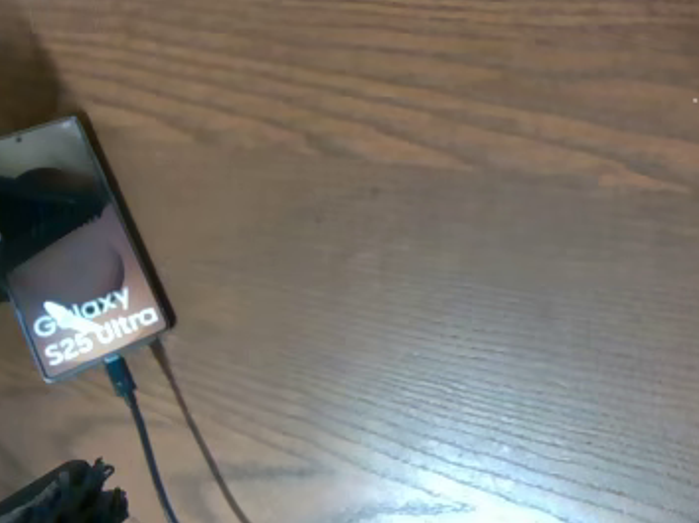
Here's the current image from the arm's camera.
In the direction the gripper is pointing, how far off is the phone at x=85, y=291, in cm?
28.1 cm ahead.

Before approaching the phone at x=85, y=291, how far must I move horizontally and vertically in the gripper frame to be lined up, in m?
Move 0.200 m to the left and 0.112 m down.

